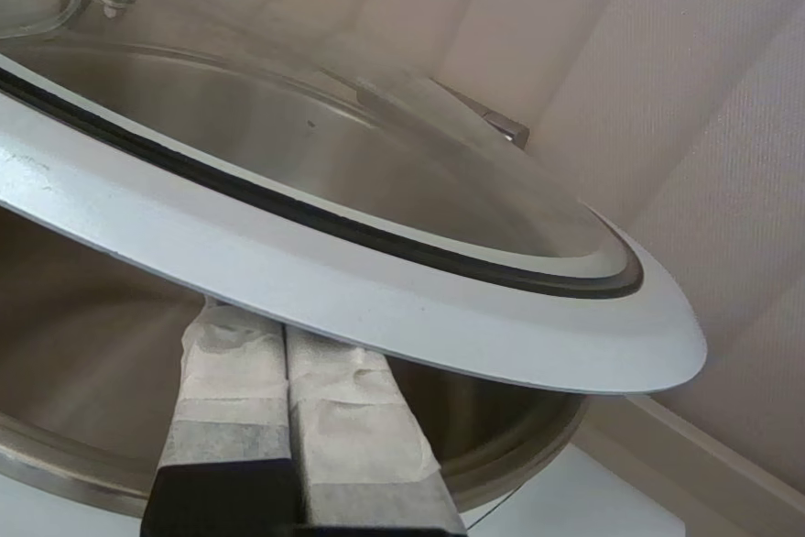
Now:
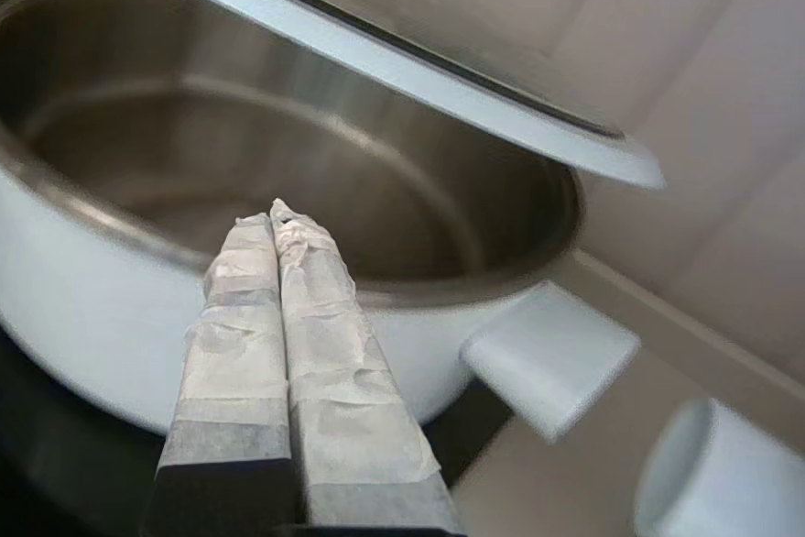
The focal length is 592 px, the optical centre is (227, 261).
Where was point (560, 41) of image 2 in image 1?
[541, 123]
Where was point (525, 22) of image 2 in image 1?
[500, 101]
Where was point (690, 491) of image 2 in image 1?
out of view
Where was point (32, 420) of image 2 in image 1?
out of view
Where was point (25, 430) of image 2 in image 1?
out of view
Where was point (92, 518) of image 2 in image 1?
out of view
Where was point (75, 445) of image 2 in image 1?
out of view
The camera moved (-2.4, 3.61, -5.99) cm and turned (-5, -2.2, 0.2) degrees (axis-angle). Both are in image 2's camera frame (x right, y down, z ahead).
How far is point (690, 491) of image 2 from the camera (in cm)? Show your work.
Match in image 1: out of view, so can't triangulate
Depth: about 21.0 cm
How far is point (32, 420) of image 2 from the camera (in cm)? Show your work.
Match in image 1: out of view, so can't triangulate
Depth: about 24.8 cm
